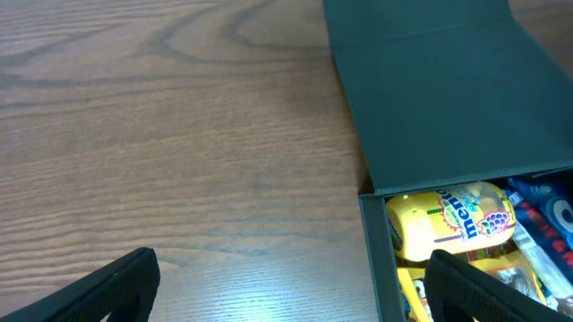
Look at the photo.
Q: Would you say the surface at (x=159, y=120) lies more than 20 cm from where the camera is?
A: Yep
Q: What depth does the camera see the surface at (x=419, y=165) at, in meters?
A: 0.233 m
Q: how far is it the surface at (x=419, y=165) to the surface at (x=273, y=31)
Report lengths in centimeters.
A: 21.7 cm
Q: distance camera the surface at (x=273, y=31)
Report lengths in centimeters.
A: 32.9 cm
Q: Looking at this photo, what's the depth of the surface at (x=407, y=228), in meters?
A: 0.227 m
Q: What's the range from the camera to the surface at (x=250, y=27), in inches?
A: 13.0 in
